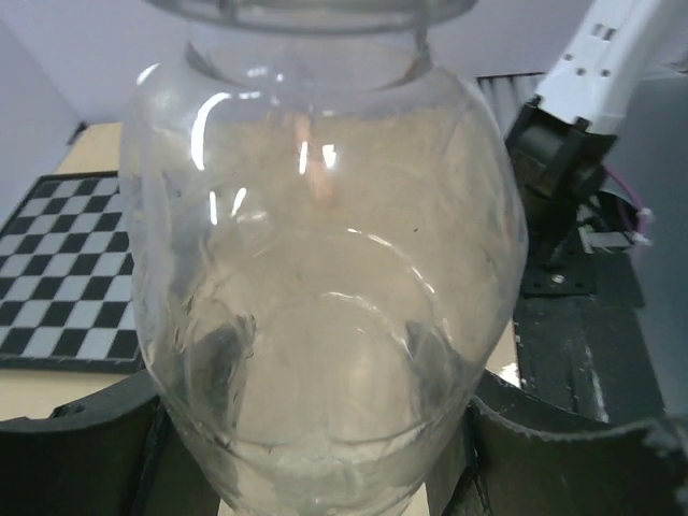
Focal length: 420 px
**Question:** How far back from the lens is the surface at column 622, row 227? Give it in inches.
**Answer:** 17.9 inches from the camera.

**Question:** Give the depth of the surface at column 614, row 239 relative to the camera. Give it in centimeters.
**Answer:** Roughly 44.8 centimeters from the viewpoint.

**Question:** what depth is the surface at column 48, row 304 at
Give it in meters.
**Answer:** Maybe 0.500 meters.

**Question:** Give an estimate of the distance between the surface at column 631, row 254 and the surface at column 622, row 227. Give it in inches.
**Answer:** The distance is about 1.4 inches.

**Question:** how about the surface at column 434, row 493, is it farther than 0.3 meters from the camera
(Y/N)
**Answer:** N

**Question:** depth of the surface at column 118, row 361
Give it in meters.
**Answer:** The surface at column 118, row 361 sits about 0.439 meters away.

